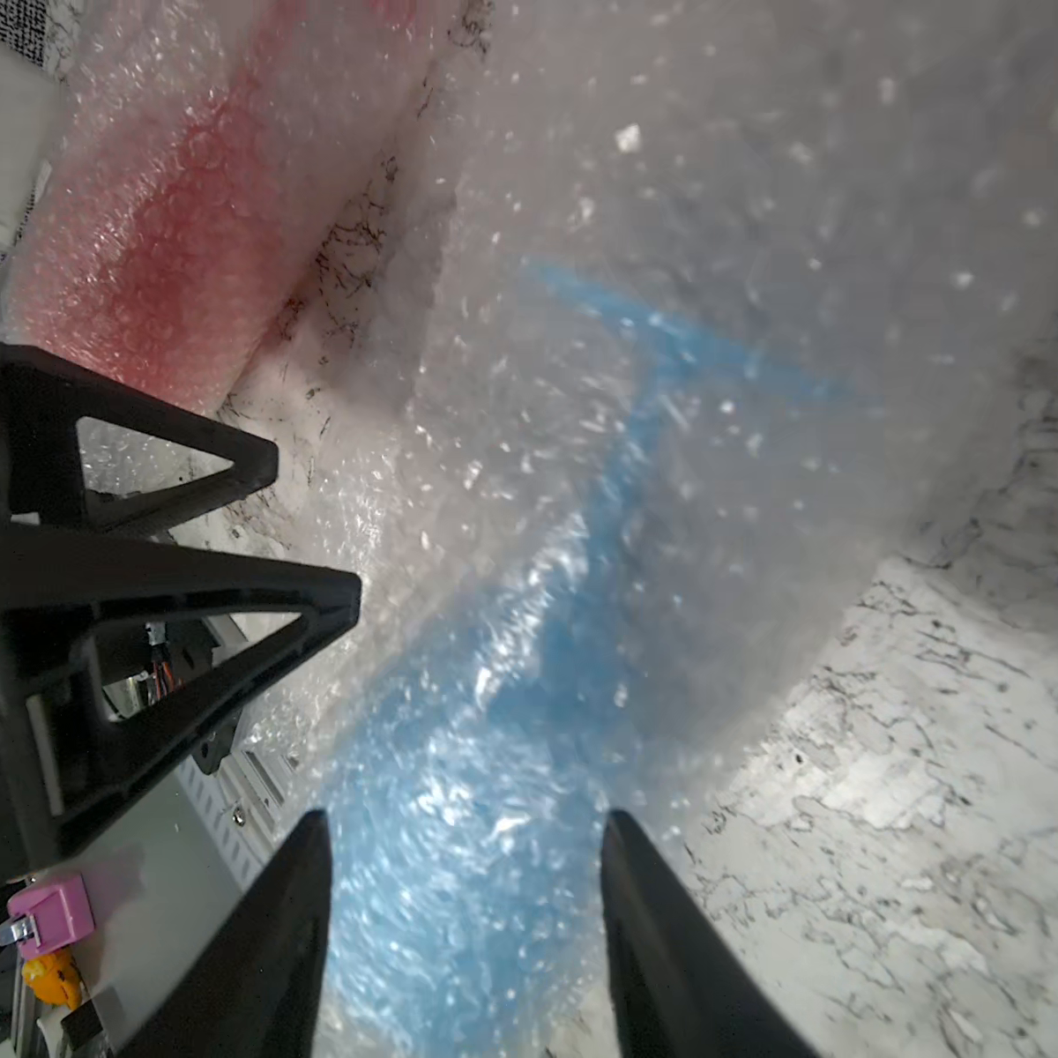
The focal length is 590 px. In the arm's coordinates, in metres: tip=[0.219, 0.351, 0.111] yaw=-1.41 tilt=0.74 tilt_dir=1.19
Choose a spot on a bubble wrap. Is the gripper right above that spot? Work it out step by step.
Bubble wrap: pixel (239, 108)
Going straight down, the gripper lands at: (684, 668)
Gap right in the image: about -0.123 m
Gap up in the image: about 0.158 m
Image right, in the arm's axes = (cos(yaw), sin(yaw)) = (cos(-1.41), sin(-1.41)) = (0.160, -0.987)
Image up, in the arm's axes = (-sin(yaw), cos(yaw)) = (0.987, 0.160)
Move = gap right * image right + gap up * image up = -0.123 * (0.160, -0.987) + 0.158 * (0.987, 0.160) = (0.136, 0.147) m
Goal = tip + move = (0.219, 0.351) + (0.136, 0.147) = (0.355, 0.498) m
Length of the move = sqrt(0.136^2 + 0.147^2) = 0.200 m
Lined up (within 0.02 m)? 0.200 >= 0.02, so no
